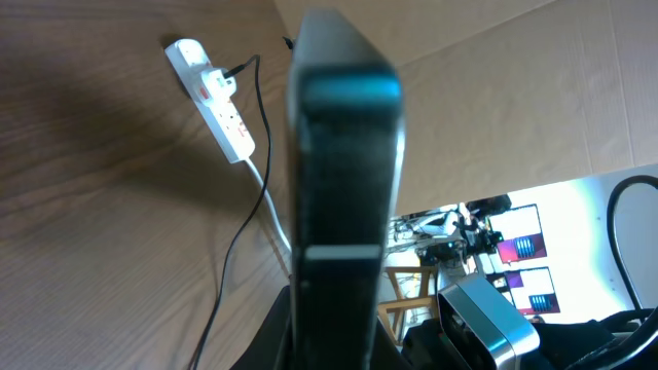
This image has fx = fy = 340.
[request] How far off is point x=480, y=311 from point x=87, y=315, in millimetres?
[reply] 373mm
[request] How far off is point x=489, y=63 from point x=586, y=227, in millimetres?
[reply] 3684mm
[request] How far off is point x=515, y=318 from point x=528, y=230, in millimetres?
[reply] 2826mm
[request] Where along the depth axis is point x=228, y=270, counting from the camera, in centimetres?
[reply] 51.2cm
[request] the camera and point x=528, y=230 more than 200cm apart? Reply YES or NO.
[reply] YES
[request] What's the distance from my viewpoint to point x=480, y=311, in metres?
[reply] 0.173m
